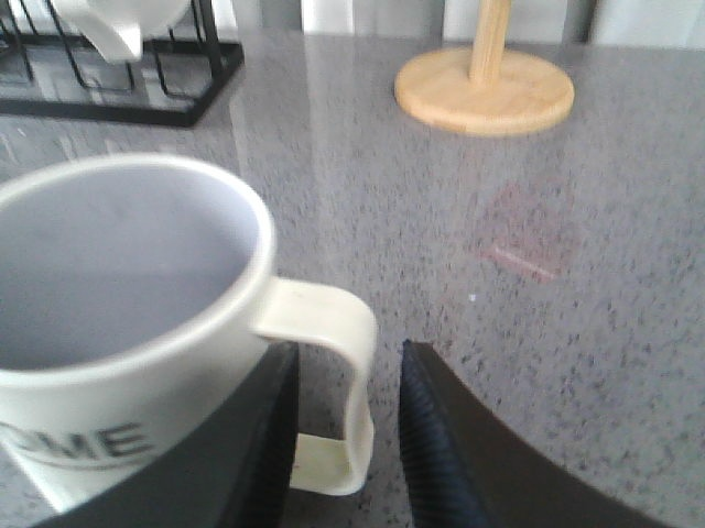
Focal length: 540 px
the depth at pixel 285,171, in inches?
13.4 in, roughly.
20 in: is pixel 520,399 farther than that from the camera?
no
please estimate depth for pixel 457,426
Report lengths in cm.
It's roughly 8.1 cm from the lens.
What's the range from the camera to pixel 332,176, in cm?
It's 33.5 cm away.
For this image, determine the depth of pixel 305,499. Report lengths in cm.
I'd say 18.3 cm.
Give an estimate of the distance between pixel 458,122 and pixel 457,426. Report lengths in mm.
Looks like 320 mm.
